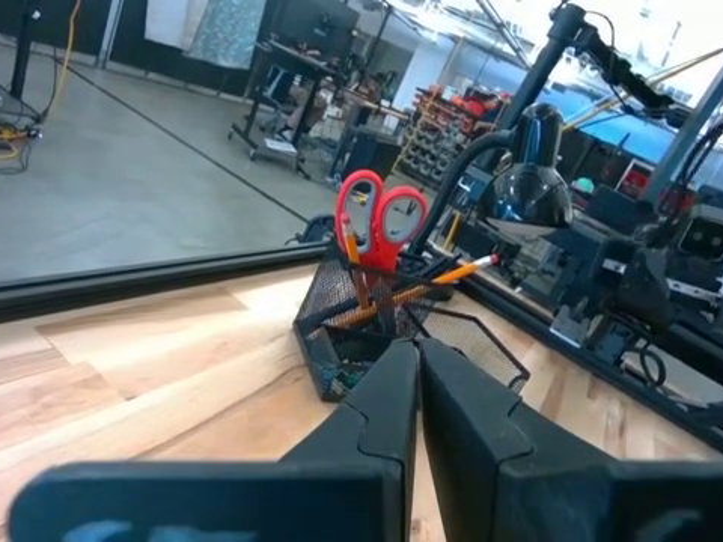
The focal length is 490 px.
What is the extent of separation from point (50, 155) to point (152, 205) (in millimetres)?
649

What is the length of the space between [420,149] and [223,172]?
166.1cm

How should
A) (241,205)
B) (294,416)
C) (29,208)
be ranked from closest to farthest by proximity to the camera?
(294,416) < (29,208) < (241,205)

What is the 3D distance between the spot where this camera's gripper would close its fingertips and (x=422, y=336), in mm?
390

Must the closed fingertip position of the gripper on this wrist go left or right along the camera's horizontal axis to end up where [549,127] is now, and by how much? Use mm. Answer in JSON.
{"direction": "right", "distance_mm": 236}

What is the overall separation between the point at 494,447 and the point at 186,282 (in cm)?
45.3

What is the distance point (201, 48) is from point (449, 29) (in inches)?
81.53

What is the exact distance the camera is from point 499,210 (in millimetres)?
662

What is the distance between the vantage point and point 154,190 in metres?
2.737

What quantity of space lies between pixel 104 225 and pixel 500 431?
247.9cm

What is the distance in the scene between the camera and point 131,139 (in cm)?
330.3

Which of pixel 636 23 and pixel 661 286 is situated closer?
pixel 661 286

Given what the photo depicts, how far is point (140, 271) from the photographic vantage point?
1.412ft

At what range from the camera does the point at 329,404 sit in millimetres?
402

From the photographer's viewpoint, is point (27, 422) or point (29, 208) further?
point (29, 208)

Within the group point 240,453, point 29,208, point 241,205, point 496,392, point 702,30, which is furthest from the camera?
point 702,30

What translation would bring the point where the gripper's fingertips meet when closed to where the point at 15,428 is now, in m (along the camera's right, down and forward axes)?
(-0.200, 0.065, 0.156)

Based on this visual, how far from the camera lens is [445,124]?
4.026 m

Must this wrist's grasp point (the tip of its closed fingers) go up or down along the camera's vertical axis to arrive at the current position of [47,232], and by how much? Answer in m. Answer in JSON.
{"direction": "up", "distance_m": 0.179}

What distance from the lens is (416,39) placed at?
4.183 meters

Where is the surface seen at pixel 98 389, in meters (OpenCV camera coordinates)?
(-0.168, 0.076, 0.314)

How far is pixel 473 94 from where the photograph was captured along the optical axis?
13.495 feet

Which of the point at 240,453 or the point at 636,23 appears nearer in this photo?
the point at 240,453

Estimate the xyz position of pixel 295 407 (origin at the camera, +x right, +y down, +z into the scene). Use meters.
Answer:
(-0.051, 0.106, 0.381)

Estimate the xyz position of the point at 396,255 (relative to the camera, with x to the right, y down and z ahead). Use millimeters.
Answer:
(32, -14, 431)

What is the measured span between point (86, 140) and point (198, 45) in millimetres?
1455

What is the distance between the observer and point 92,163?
2.765 meters
